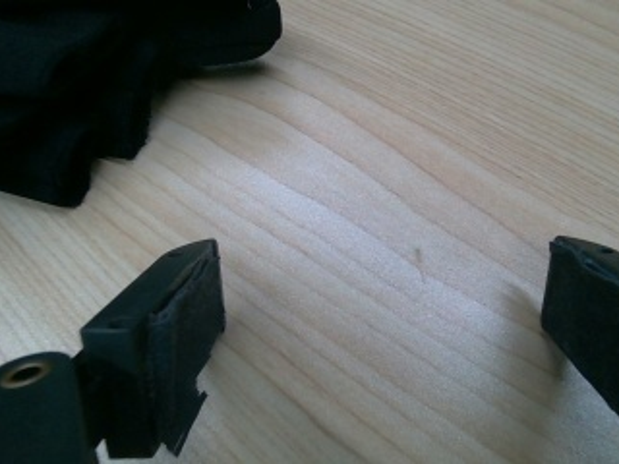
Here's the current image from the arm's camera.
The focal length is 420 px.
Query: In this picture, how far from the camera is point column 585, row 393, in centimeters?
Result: Its depth is about 8.9cm.
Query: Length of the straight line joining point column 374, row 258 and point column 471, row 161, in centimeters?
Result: Just about 4.4cm.
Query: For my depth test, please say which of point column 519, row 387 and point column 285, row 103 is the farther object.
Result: point column 285, row 103
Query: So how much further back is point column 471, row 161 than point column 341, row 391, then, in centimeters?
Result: It's 2.8cm farther away.
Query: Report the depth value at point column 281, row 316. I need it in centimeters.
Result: It's about 10.4cm away.
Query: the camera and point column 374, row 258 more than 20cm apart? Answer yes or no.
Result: No.
